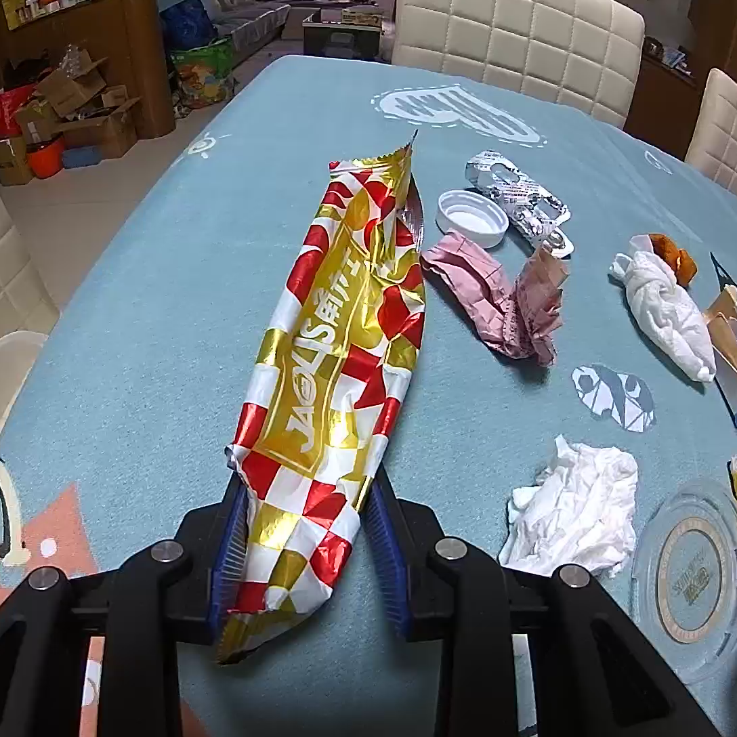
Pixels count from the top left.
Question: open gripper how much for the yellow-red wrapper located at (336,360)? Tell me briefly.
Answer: Looks like 4.4 centimetres.

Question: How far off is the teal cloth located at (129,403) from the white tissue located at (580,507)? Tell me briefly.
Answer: About 15.9 centimetres apart.

